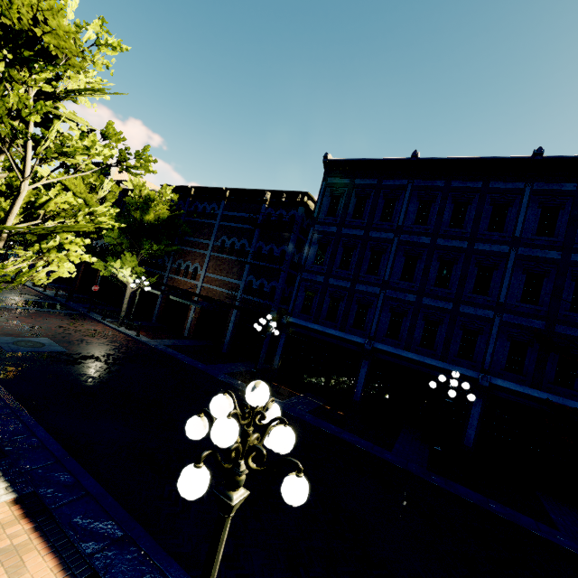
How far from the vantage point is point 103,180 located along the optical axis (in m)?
24.5

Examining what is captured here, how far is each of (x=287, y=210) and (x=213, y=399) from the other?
59.5ft

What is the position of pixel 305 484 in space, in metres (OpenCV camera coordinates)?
(0.15, 1.72, 2.54)

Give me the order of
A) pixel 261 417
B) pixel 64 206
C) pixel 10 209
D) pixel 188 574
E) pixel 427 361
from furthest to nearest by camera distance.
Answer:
1. pixel 427 361
2. pixel 64 206
3. pixel 10 209
4. pixel 188 574
5. pixel 261 417

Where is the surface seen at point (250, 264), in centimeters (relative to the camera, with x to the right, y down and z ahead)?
(-264, -171, 1986)

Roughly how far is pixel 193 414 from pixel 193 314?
511 inches

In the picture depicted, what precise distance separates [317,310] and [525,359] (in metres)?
9.54

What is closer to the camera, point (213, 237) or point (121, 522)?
point (121, 522)

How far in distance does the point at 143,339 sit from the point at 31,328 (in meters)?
5.32

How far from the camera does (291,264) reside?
20.1 m

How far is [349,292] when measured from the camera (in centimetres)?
1584

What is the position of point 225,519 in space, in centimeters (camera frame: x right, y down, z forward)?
(-62, 223, 280)

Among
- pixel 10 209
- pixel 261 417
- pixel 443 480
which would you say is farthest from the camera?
pixel 443 480

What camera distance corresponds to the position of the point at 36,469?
5.82 metres

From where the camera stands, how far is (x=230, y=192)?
22.7 metres

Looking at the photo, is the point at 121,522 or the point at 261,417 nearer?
the point at 261,417

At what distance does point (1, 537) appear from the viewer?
4398mm

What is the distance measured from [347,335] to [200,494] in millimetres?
13676

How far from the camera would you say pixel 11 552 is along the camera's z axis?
13.9ft

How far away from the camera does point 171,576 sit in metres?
4.45

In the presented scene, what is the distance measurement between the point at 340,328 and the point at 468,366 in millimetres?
6104

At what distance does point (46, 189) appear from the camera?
21.4 m

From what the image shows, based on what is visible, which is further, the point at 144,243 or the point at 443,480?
the point at 144,243
